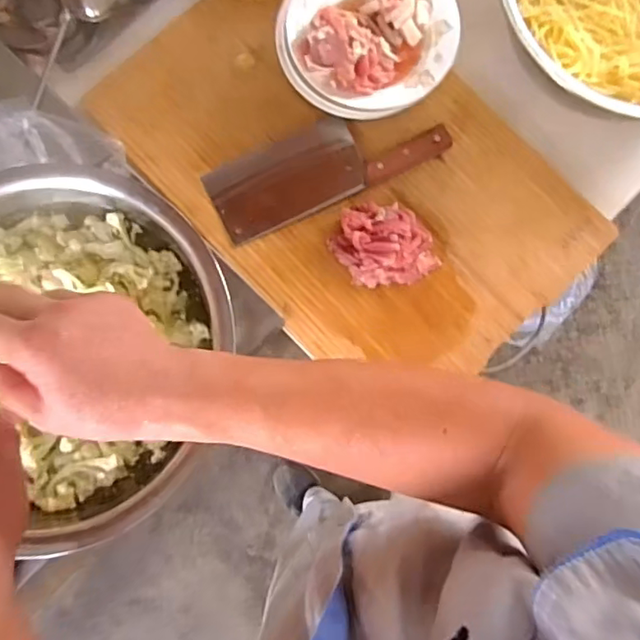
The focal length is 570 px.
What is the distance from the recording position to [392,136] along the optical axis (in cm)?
71.7

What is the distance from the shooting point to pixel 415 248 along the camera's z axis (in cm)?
68.2

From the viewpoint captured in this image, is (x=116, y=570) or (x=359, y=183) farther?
(x=116, y=570)

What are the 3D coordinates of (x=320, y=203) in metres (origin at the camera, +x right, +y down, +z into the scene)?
(0.000, -0.143, 0.693)

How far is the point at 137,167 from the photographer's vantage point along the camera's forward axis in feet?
2.285

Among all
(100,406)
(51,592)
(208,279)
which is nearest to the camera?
(100,406)

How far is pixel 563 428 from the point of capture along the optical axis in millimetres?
328

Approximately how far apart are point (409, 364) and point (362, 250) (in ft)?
0.481

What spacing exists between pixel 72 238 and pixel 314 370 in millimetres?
353

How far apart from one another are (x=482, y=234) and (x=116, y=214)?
1.394 ft

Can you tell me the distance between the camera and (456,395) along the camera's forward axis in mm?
351

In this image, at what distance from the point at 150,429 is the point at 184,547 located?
3.881 ft

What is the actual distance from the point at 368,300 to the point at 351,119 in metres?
0.228

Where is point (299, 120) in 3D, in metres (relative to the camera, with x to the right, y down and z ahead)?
(-0.026, -0.253, 0.715)

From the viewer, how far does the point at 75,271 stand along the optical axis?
580 mm

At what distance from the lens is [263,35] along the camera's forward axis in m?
0.723

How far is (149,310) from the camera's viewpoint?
1.884ft

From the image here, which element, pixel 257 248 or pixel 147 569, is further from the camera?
pixel 147 569

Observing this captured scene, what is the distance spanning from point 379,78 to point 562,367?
1085mm

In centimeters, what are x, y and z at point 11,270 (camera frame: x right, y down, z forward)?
(-31.1, -5.0, 56.5)

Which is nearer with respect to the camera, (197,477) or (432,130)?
(432,130)

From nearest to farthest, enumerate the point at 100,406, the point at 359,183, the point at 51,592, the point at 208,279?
the point at 100,406 < the point at 208,279 < the point at 359,183 < the point at 51,592

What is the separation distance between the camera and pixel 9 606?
38.4 cm
